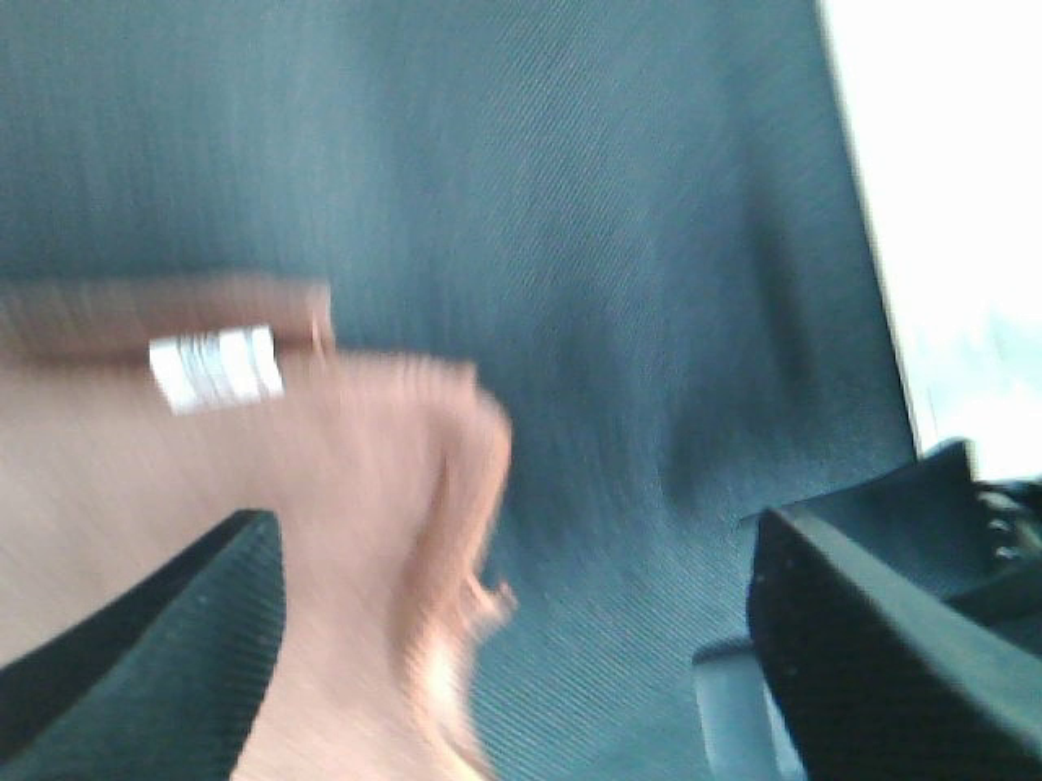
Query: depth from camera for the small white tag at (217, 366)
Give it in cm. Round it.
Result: It's about 21 cm away.
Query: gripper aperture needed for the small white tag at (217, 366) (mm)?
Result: It's about 18 mm across.
